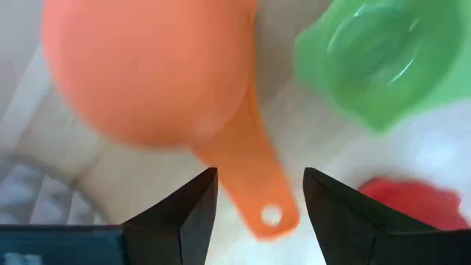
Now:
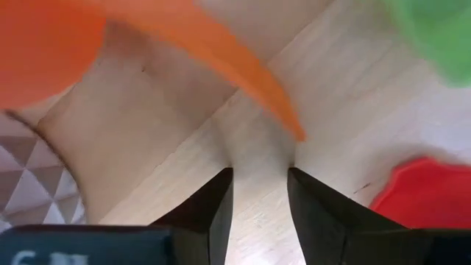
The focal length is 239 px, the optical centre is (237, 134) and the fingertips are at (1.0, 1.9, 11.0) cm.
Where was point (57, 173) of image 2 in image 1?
[92, 214]
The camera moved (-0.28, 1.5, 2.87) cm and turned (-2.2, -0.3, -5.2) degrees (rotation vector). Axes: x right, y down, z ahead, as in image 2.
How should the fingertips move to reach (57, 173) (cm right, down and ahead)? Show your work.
Match in image 1: (92, 214)
Lens distortion: small
With the camera's turn undone = (92, 214) rotated by (2.2, 0.3, 5.2) degrees = (89, 191)
Disparity in x = 89 - 57 = 32 px
Pixels from centre = 89 - 237 = -148 px
Depth = (focal length · move right - pixels from centre · move ahead) / disparity = (239 · (-0.28) - (-148) · 2.87) / 32 = (-66.92 - (-424.76)) / 32 = 357.84 / 32 = 11.2 cm
Right of the camera ≈ -8.6 cm
Down from the camera ≈ 1.8 cm
Offset = (right, down, depth) - fingertips = (-8.6, 1.8, 11.2) - (1.0, 1.9, 11.0) = (-9.6, -0.1, 0.2) cm
Between the fingers? no
